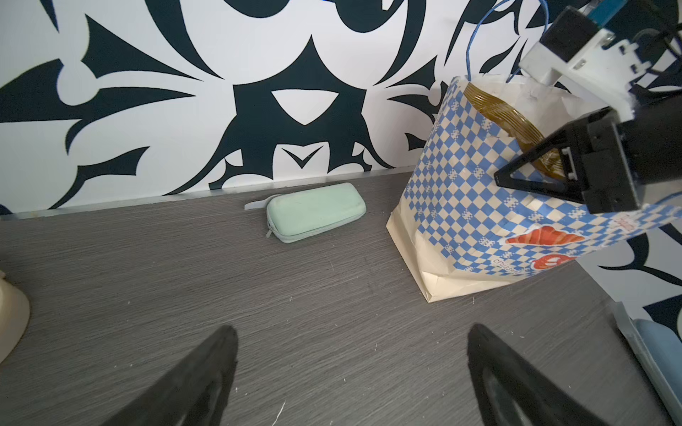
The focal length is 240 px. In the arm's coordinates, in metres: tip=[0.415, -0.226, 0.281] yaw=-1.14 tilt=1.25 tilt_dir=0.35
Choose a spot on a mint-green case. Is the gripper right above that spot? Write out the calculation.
Mint-green case: pixel (304, 213)
Spot straight below the gripper: (298, 414)
Error right in the picture ~ -0.027 m (as if seen from straight overhead; perspective puts the point's pixel right of the landing spot)
Error up in the picture ~ 0.246 m
Picture right, in the arm's axes = (cos(yaw), sin(yaw)) = (cos(-1.14), sin(-1.14)) = (0.418, -0.909)
Picture up, in the arm's axes = (-sin(yaw), cos(yaw)) = (0.909, 0.418)
Move = error right * picture right + error up * picture up = -0.027 * (0.418, -0.909) + 0.246 * (0.909, 0.418) = (0.212, 0.127) m
Goal = tip + move = (0.415, -0.226) + (0.212, 0.127) = (0.627, -0.099) m
Length of the move = sqrt(0.212**2 + 0.127**2) = 0.247 m
Lined up (within 0.02 m)? 0.247 >= 0.02, so no
